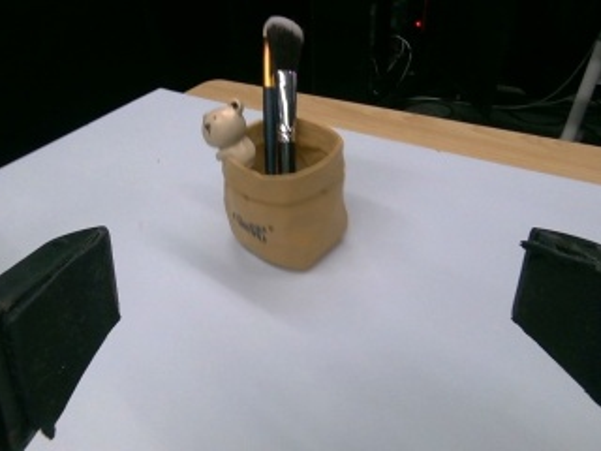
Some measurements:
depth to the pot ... 0.23m
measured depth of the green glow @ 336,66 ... can't see any green glow
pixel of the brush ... 282,76
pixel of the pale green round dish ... not visible
